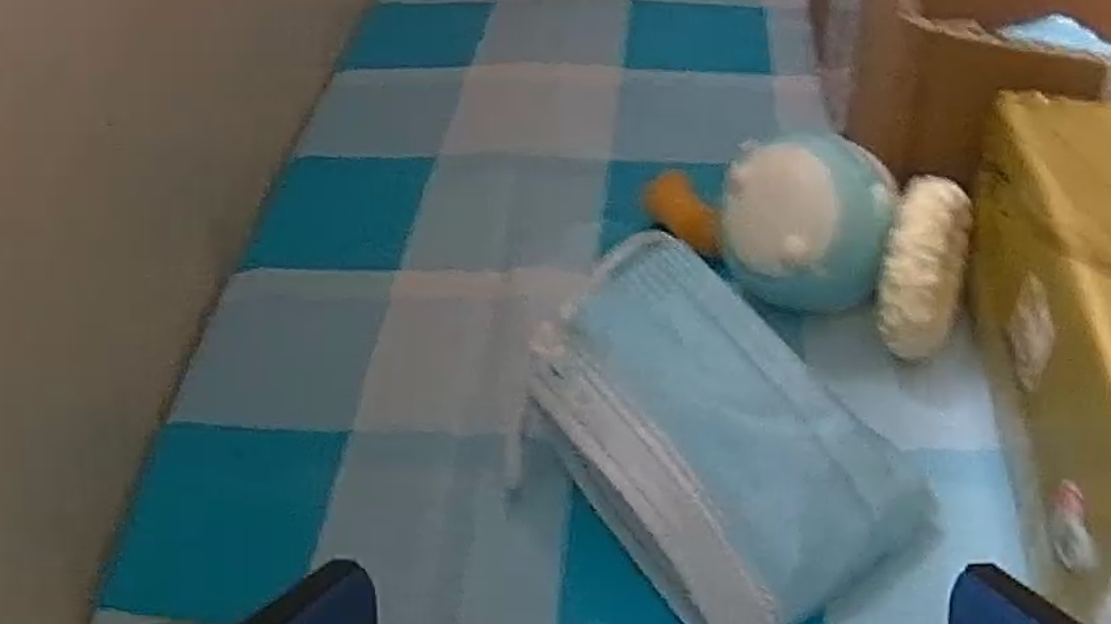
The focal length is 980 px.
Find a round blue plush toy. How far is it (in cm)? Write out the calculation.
Position in the image: (808, 205)
Edges: (782, 307), (825, 134)
Size in the image = √((825 - 782)² + (307 - 134)²) = 178 px
Real size ≈ 4.4 cm
Depth = focal length · real size / size in the image = 980 · 4.4 / 178 = 24.2 cm
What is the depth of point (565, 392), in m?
0.202
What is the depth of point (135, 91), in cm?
21.1
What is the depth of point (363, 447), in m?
0.227
